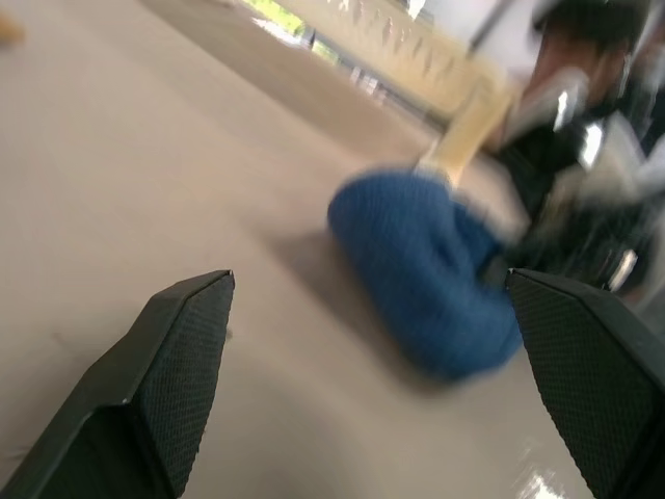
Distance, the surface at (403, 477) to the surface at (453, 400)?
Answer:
4.1 cm
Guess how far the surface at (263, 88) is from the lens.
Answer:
31.0 cm
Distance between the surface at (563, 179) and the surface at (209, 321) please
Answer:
19.6 cm
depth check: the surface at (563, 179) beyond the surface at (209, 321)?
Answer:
yep
